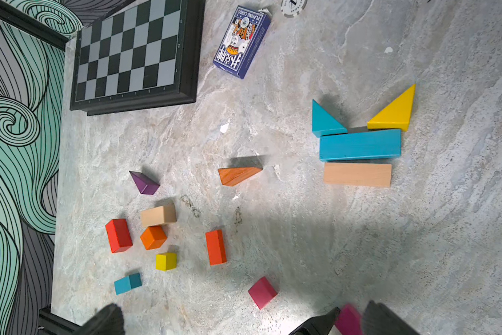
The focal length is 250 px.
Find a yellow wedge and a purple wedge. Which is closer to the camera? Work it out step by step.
Yellow wedge: pixel (393, 113), depth ≈ 28.0 cm
Purple wedge: pixel (144, 183), depth ≈ 45.4 cm
Depths: 28.0 < 45.4
Closer to the camera: yellow wedge
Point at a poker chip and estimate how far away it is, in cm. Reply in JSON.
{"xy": [294, 2], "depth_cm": 36.5}
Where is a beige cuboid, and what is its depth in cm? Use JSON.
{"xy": [357, 174], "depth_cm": 29.8}
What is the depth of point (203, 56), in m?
0.45
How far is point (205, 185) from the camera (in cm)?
41.7
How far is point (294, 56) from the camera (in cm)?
35.9
